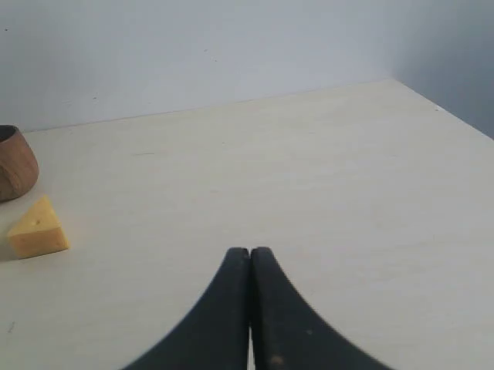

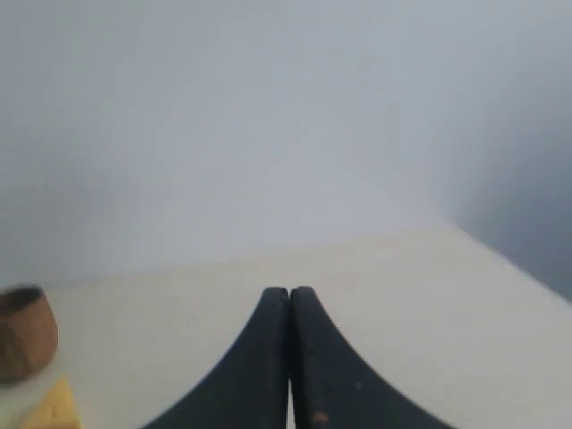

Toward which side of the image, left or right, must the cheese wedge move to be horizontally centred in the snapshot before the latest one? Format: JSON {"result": "right"}
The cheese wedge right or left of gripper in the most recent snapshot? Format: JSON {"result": "left"}
